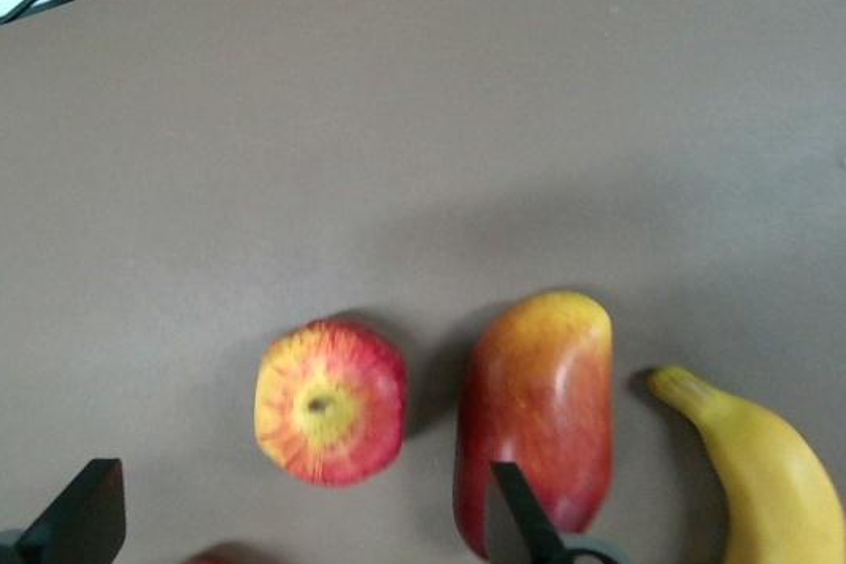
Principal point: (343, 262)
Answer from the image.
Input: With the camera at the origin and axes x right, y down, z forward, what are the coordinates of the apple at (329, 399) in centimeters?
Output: (-0.6, 5.6, 25.0)
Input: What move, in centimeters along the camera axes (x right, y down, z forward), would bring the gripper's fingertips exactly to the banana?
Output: (19.5, 4.8, 8.9)
